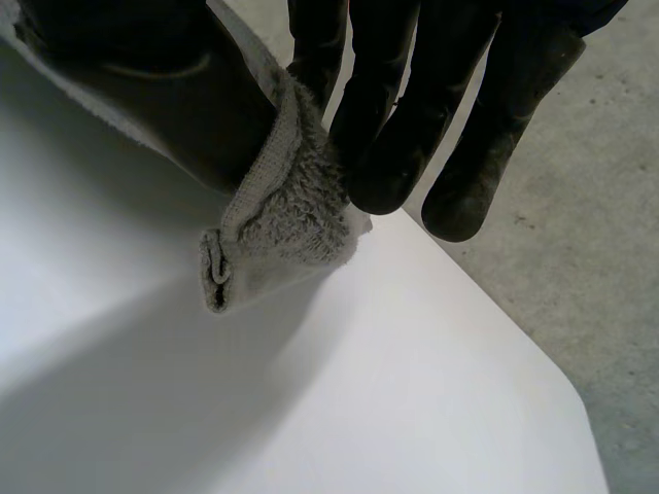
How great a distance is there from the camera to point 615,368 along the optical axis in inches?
21.98

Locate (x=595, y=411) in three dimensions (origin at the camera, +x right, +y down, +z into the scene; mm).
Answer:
(392, 244, 584)

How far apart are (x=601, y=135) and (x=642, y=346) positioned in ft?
0.941

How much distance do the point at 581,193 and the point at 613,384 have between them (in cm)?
27.7

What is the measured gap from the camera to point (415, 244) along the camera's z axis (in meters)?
0.564

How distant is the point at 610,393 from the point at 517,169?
34.7cm

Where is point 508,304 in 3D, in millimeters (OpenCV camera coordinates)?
(266, 89, 591)

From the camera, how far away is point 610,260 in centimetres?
52.5

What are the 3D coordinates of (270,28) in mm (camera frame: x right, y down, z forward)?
(-86, -333, 623)

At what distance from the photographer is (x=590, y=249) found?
53.1 cm

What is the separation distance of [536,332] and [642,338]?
125mm

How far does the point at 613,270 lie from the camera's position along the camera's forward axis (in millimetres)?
527

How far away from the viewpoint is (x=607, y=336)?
55.1 centimetres

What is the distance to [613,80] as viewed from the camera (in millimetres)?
474

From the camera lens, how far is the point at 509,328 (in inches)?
22.32

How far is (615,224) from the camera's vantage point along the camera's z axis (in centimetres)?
51.2

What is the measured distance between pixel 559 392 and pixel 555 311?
0.358ft

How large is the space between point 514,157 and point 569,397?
33.0cm
